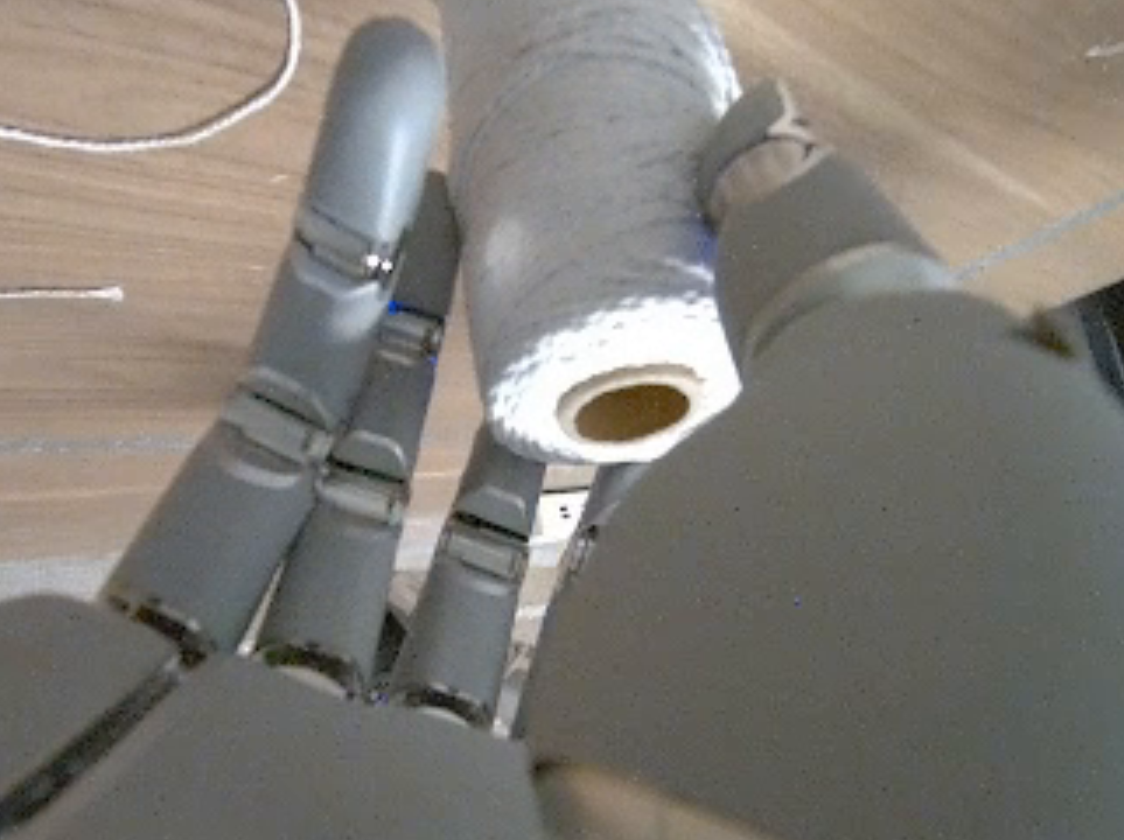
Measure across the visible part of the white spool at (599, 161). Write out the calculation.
Real size ≈ 3.8 cm
Edges: (452, 170), (693, 156)
Size in pixels = √((693 - 452)² + (170 - 156)²) = 241 px
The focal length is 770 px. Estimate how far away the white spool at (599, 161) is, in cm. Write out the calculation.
Distance = focal length · real size / size in pixels = 770 · 3.8 / 241 = 12.1 cm
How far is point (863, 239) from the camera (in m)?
0.086
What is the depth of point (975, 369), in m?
0.065
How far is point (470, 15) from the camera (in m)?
0.126
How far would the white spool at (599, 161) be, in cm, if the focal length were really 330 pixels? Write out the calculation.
Distance = focal length · real size / size in pixels = 330 · 3.8 / 241 = 5.2 cm
